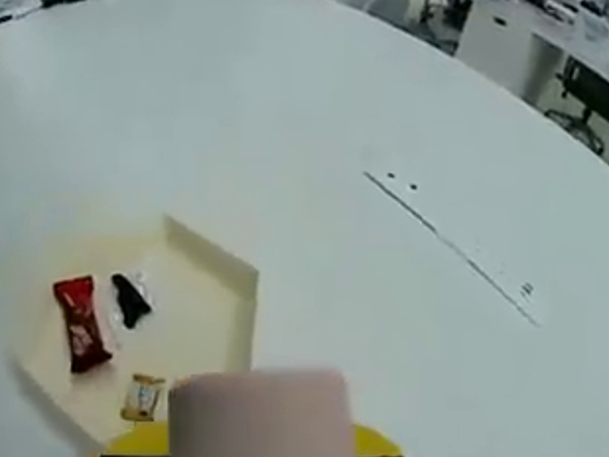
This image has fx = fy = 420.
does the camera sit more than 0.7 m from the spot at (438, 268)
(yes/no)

no

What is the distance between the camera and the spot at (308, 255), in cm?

The spot at (308, 255) sits about 43 cm away.

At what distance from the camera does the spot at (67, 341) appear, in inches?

The camera is 12 in from the spot at (67, 341).

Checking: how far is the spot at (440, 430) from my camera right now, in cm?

Estimated at 32 cm.

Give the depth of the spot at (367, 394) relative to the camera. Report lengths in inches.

Roughly 13 in from the viewpoint.

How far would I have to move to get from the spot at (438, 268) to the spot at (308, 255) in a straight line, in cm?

About 15 cm apart.

